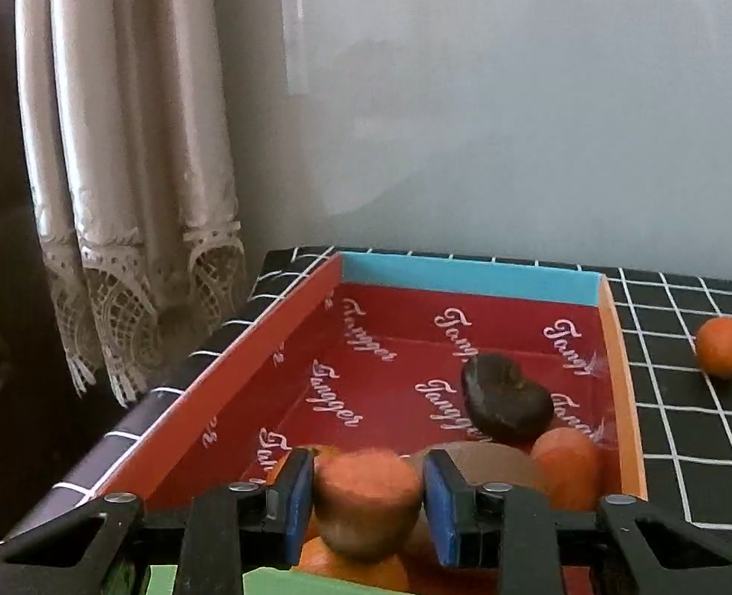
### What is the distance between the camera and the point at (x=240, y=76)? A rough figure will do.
55 cm.

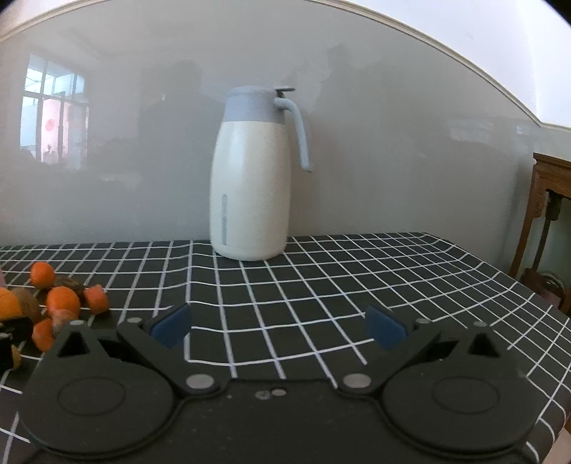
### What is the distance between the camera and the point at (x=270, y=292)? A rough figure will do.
33 cm.

